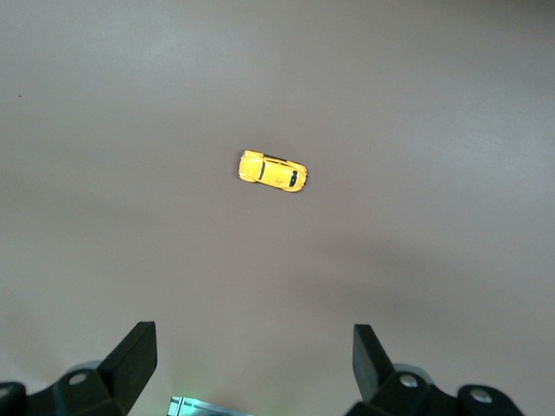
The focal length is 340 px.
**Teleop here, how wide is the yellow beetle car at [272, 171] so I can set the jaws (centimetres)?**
approx. 5 cm

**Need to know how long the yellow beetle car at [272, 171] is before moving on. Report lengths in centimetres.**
approx. 11 cm

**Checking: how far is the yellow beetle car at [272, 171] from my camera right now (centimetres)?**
approx. 51 cm

